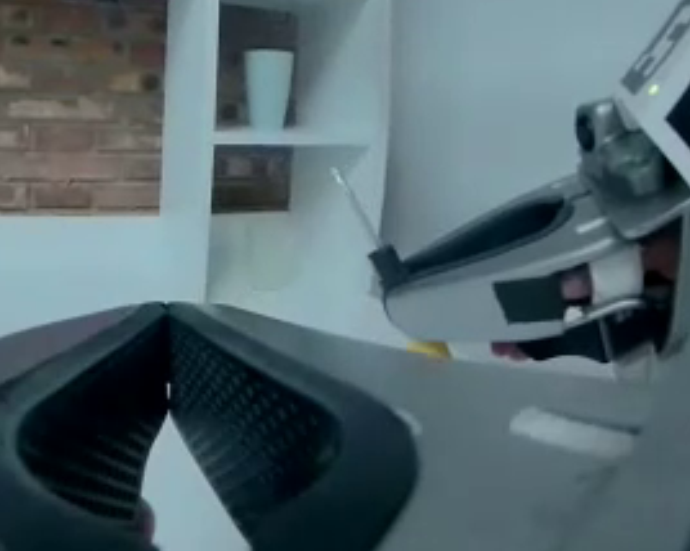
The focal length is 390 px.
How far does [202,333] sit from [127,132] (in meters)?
0.71

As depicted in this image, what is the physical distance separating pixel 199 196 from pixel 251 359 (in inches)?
16.62

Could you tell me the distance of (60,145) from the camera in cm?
55.9

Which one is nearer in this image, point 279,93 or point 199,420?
point 199,420

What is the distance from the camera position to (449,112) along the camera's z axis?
89.3 centimetres

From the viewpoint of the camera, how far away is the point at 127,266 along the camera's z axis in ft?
2.04

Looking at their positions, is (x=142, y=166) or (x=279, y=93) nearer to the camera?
(x=279, y=93)

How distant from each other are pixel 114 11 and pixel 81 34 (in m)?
0.08

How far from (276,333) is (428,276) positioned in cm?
10.2

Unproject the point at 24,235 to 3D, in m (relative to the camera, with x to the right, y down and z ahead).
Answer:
(-0.531, -0.028, 0.519)

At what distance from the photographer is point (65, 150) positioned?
22.41 inches

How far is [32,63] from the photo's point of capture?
459 millimetres

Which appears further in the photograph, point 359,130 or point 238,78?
point 238,78

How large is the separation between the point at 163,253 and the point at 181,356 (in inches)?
24.51

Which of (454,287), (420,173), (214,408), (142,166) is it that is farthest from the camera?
(420,173)

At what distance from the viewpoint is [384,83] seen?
0.58 m

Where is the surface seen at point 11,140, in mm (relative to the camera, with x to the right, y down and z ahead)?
(-591, -208, 497)

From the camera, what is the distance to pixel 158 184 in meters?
0.72

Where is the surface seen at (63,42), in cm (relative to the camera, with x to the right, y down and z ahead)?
(-49.0, -40.2, 47.8)

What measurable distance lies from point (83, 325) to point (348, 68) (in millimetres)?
630

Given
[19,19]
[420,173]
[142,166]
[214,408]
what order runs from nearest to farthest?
1. [214,408]
2. [19,19]
3. [142,166]
4. [420,173]

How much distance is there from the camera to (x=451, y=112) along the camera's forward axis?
889mm

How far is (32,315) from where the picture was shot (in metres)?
0.42
